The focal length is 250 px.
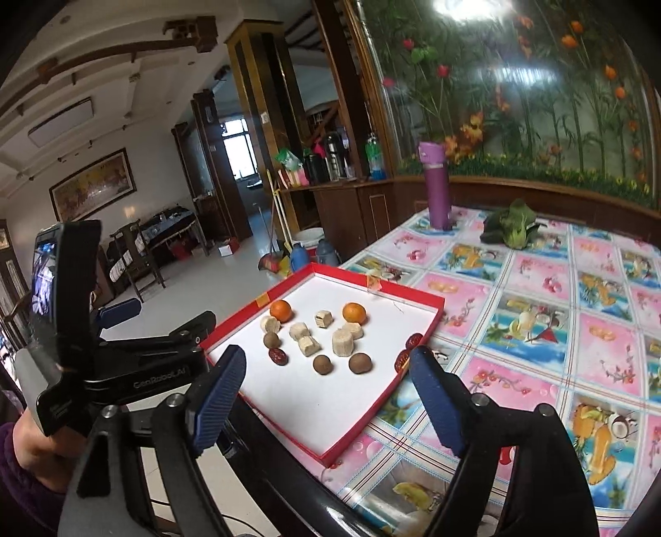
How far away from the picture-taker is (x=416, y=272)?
0.44m

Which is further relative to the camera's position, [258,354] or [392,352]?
[258,354]

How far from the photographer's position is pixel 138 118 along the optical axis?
2.89 metres

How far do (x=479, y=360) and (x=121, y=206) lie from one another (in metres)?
5.26

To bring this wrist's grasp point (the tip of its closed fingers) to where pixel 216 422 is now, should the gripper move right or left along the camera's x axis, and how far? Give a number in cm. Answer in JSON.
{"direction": "left", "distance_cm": 4.2}

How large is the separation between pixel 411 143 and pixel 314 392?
1537mm

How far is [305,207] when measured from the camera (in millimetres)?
2255

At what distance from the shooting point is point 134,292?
2.94 metres

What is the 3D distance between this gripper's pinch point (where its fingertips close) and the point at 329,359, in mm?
158

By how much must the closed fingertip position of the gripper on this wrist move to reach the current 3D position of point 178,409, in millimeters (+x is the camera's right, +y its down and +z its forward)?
(-53, 9, -60)

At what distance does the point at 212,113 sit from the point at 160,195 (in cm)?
200.4

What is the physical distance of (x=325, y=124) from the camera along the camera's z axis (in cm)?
184.0

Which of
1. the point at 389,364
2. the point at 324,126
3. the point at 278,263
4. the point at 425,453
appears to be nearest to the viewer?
the point at 425,453

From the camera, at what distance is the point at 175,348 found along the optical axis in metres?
0.14

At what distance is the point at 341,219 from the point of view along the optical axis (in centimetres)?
175.6

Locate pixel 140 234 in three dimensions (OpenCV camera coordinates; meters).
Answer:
(-2.333, -0.568, 2.523)

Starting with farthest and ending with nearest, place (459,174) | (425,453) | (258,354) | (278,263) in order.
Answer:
(278,263)
(459,174)
(258,354)
(425,453)

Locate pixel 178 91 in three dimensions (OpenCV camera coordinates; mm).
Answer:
(-2329, -2938, 2651)

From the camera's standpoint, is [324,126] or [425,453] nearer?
[425,453]

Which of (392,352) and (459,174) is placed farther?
(459,174)

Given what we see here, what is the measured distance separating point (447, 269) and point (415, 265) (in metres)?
0.06

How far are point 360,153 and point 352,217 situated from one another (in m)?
0.45

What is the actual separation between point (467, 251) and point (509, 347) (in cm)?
27.0

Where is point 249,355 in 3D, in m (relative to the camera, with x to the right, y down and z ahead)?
(-0.108, 0.105, 0.330)

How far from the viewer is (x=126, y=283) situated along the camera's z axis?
10.403 feet

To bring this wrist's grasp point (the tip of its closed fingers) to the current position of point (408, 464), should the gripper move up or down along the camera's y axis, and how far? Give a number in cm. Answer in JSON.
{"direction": "down", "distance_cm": 12.3}

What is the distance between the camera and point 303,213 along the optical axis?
2.26 meters
